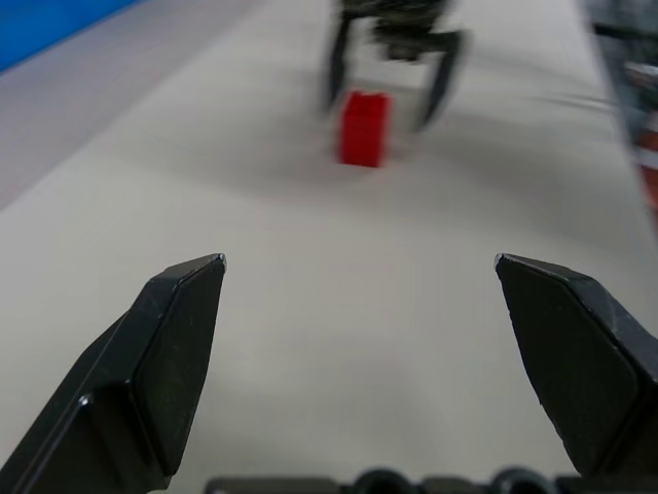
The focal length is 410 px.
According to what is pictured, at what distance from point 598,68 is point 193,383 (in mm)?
461

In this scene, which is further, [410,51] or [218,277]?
[410,51]

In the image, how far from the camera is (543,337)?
8.2 centimetres

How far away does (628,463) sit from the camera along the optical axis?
0.06 meters

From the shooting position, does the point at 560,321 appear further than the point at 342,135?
No

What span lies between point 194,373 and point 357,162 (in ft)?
0.72

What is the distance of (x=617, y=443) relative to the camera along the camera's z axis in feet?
0.21

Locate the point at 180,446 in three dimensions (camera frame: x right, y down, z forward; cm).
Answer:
(-2.7, 3.5, 7.2)

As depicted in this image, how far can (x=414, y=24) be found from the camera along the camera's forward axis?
0.919 ft

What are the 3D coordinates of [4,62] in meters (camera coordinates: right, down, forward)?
(-0.309, -0.178, 0.380)

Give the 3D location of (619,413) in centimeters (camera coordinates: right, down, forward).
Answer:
(4.5, 2.5, 6.1)

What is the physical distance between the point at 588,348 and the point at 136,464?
77 millimetres

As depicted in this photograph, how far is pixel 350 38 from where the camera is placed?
0.30 metres

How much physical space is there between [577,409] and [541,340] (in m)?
0.01

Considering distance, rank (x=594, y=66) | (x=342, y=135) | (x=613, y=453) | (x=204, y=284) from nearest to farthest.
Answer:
(x=613, y=453)
(x=204, y=284)
(x=342, y=135)
(x=594, y=66)

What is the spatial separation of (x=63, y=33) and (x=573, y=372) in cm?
55.1

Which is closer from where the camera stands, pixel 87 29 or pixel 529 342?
pixel 529 342

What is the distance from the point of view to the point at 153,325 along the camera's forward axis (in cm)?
6.5

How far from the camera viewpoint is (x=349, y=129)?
26.2 centimetres

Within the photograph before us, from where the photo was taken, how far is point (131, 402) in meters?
0.06

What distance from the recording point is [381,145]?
266 millimetres

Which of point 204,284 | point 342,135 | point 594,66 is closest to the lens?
point 204,284

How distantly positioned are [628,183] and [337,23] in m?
0.23
